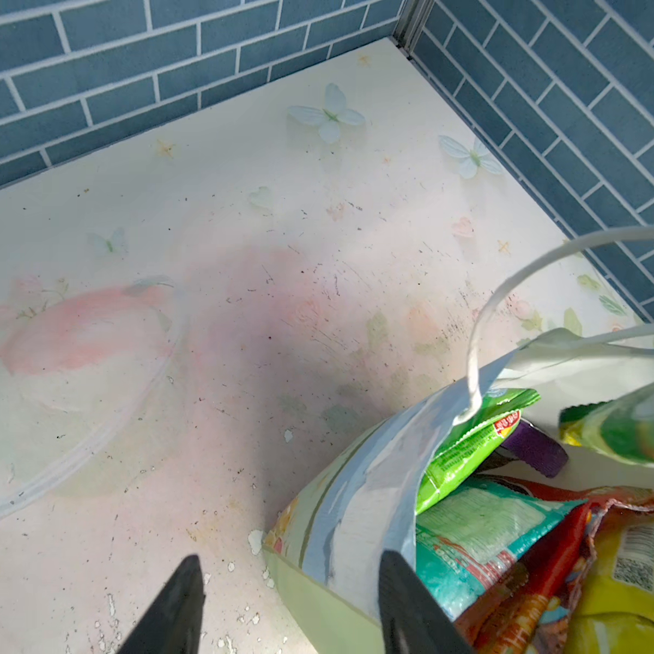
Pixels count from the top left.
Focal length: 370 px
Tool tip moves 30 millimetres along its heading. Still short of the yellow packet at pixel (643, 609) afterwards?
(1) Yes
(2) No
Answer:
(1)
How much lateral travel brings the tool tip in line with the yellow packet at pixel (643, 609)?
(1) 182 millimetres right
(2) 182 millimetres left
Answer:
(1)
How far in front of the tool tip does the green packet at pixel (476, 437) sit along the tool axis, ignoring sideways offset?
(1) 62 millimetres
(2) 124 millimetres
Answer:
(2)
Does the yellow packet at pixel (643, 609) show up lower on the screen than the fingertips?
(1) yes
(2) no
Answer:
(1)
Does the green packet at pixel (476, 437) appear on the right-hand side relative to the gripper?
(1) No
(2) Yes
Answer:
(2)
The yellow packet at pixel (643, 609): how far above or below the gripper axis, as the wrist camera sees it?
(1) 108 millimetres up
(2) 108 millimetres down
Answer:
(2)
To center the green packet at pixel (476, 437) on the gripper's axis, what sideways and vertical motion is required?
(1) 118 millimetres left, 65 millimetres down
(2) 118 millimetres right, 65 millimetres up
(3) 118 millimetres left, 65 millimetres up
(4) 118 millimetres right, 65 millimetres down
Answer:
(4)
